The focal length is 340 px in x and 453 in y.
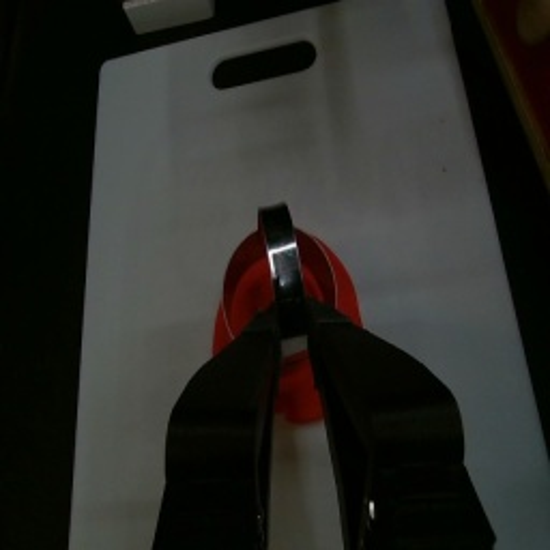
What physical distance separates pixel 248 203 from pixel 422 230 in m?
0.11

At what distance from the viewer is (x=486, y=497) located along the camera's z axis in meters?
0.17

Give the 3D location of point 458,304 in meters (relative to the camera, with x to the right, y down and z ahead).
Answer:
(0.108, 0.013, 0.196)

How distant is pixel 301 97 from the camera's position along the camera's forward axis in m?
0.24

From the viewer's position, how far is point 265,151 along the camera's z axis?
0.780 ft

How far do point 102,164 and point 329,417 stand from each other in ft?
0.76

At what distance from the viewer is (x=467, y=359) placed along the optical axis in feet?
0.62

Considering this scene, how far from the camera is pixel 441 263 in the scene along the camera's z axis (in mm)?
203

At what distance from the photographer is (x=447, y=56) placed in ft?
0.76

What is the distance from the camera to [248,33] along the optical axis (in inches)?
10.38

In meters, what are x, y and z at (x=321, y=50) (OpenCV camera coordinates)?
(0.035, -0.126, 0.250)

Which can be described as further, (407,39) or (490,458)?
(407,39)

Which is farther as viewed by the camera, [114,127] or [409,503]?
[114,127]

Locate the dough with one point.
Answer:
(243, 308)

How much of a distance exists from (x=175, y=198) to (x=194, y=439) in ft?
0.62

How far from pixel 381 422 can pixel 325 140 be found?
0.19 meters

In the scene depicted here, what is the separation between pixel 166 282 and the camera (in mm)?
226
